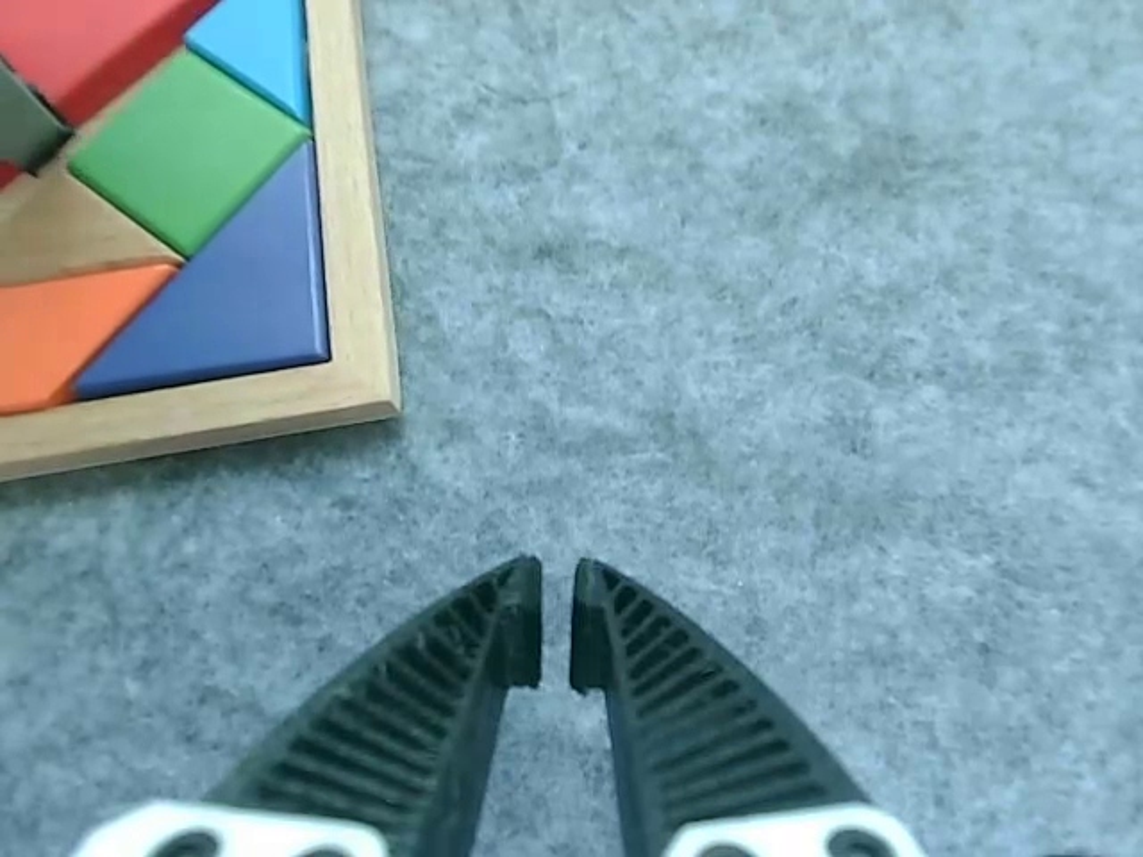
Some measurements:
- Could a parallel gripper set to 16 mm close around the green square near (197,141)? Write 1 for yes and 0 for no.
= 0
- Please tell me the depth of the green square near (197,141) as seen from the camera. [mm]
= 165
